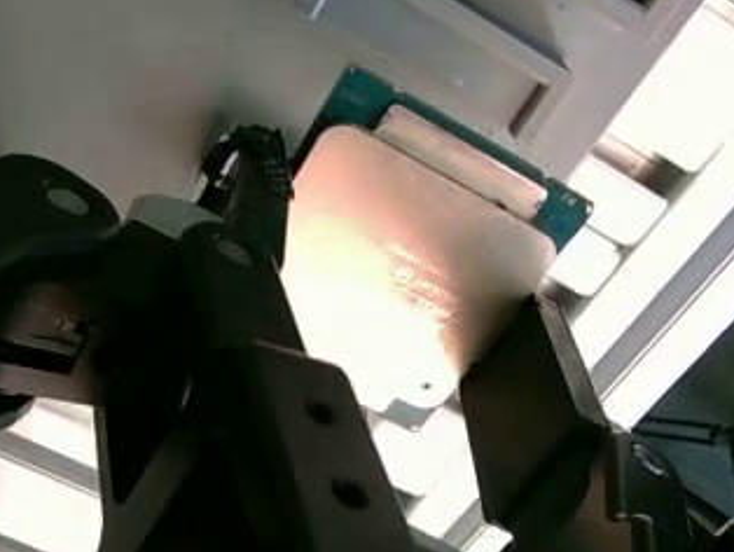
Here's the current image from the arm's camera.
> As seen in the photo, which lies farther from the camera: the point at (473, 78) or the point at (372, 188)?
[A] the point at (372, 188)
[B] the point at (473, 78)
B
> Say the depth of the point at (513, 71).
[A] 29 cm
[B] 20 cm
B
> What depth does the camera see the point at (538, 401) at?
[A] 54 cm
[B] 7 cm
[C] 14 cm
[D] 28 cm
C
